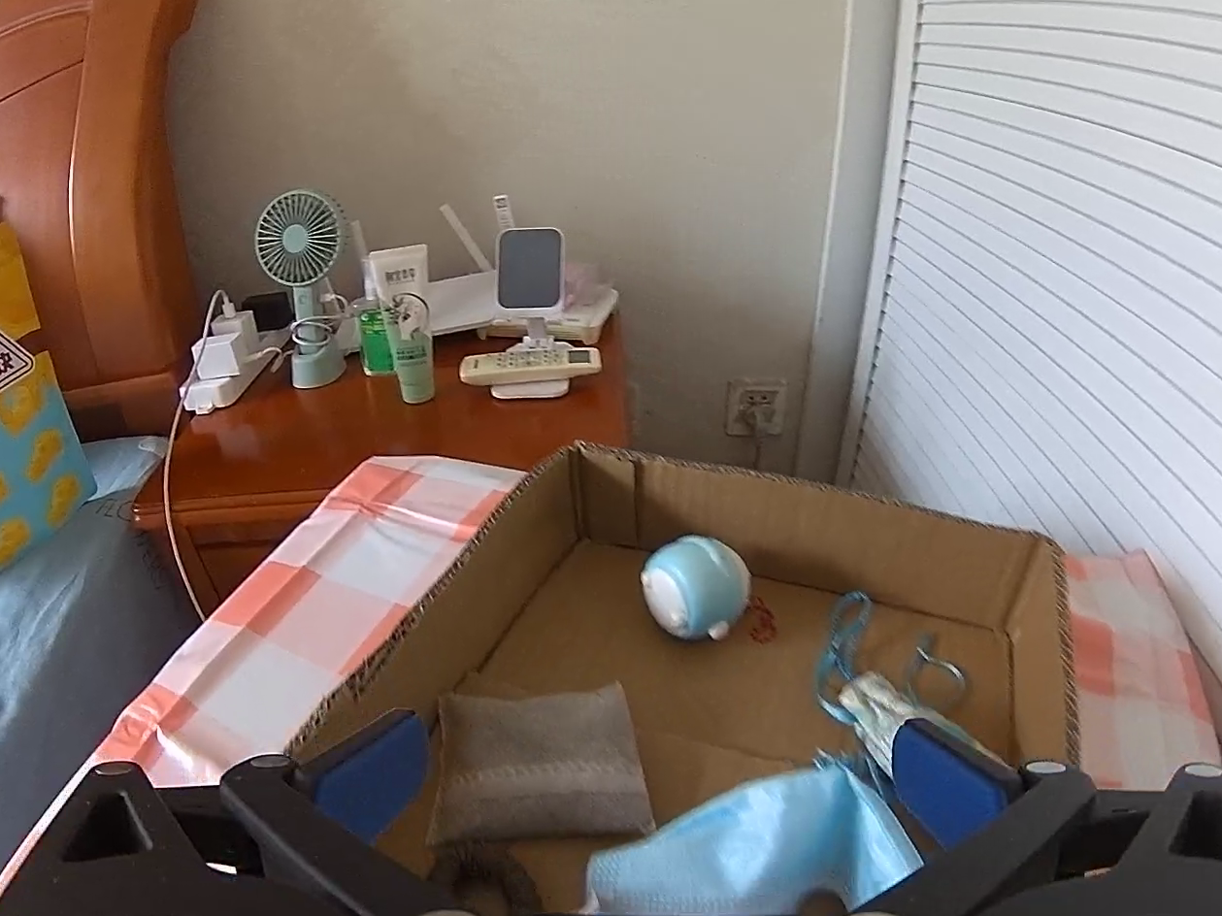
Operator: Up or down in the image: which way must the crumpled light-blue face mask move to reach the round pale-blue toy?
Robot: up
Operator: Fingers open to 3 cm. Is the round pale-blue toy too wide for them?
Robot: yep
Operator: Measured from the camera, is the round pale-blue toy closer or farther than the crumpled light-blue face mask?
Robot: farther
